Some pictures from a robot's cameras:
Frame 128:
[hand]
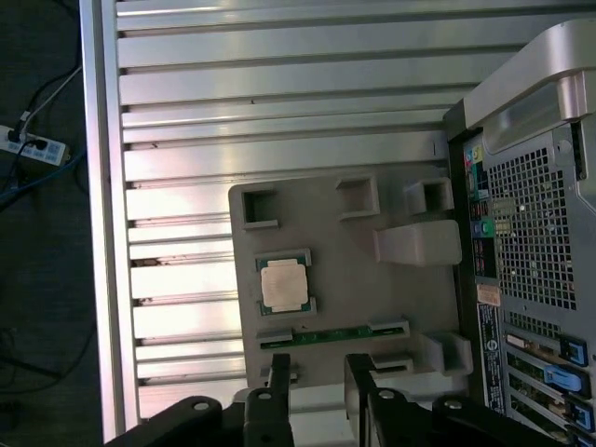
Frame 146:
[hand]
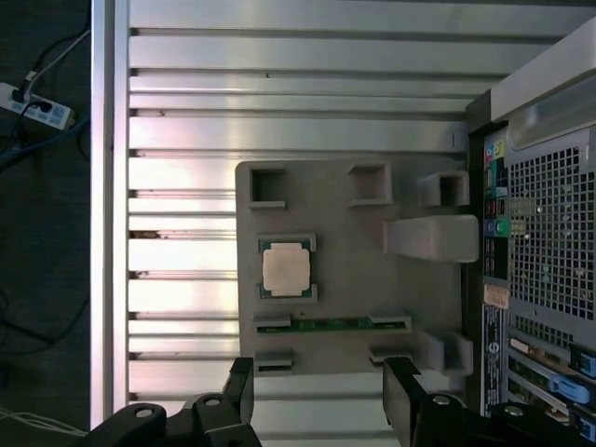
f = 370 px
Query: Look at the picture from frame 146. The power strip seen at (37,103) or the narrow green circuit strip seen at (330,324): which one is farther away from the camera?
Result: The power strip
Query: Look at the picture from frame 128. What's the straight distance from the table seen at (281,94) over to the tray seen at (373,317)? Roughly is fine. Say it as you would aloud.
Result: Ten inches
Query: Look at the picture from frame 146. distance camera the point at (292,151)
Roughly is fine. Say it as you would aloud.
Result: Fourteen inches
